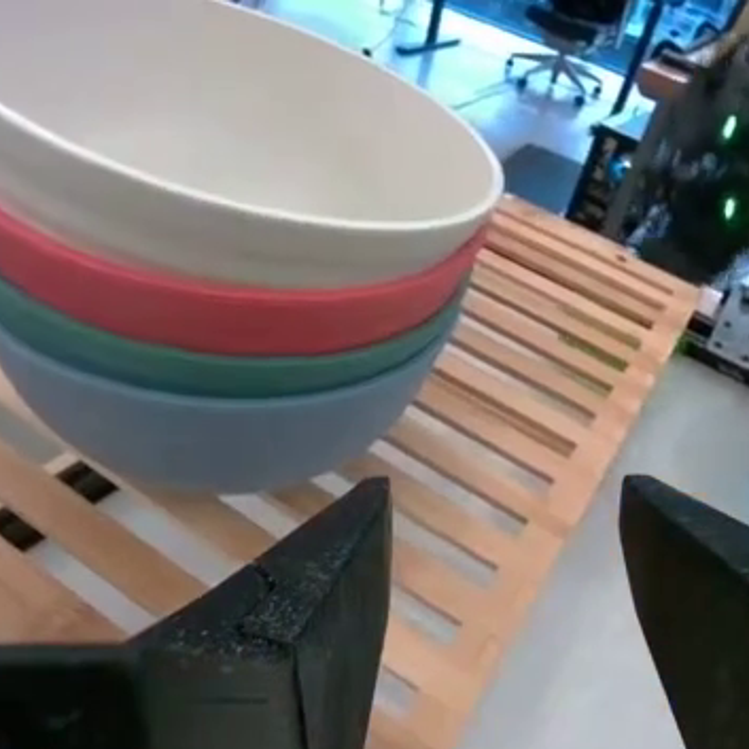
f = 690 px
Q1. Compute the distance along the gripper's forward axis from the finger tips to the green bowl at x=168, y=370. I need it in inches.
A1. 2.3 inches

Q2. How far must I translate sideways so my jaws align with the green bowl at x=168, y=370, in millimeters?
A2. Left by 77 millimeters

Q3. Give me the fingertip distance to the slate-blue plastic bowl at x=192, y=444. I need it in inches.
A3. 4.4 inches

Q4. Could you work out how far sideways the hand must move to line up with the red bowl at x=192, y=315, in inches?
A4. Left by 2.7 inches

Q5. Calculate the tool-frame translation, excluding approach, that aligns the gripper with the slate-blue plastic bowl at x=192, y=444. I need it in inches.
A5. Left by 3.1 inches and down by 0.9 inches

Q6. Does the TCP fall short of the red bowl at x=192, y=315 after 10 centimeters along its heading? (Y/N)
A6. N

